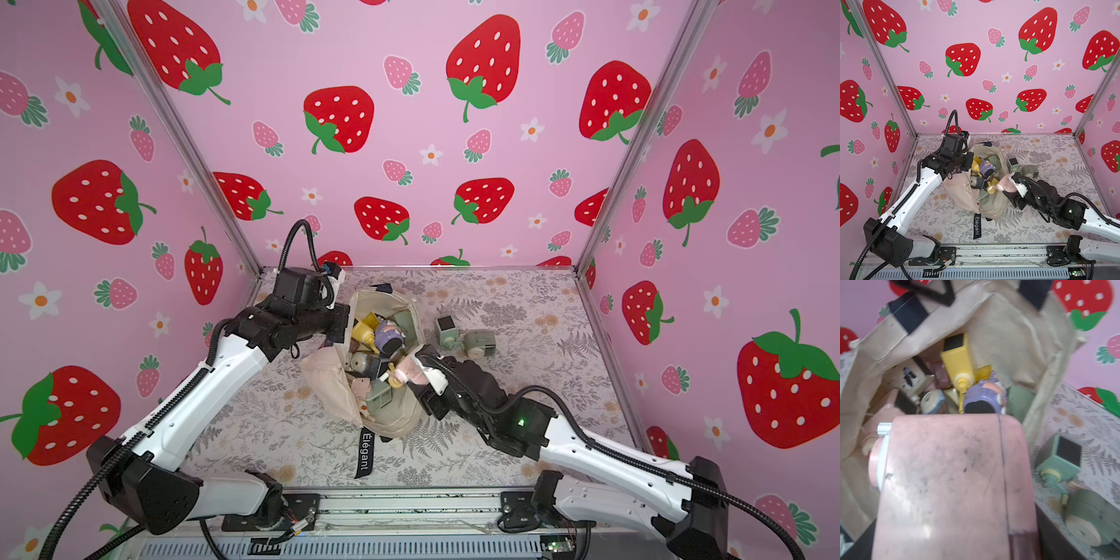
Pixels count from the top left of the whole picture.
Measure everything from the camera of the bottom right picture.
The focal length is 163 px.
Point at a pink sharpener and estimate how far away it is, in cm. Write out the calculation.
Location: (950, 482)
Edge pixels: (880, 489), (1032, 486)
Span in pixels = √((1032 − 880)² + (489 − 486)²) = 152 px
True span ≈ 6.1 cm
Distance from the camera = focal length × true span ÷ span in pixels = 163 × 6.1 ÷ 152 = 6.5 cm
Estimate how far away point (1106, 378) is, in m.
0.489
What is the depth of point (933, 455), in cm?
7.0
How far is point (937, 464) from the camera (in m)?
0.068
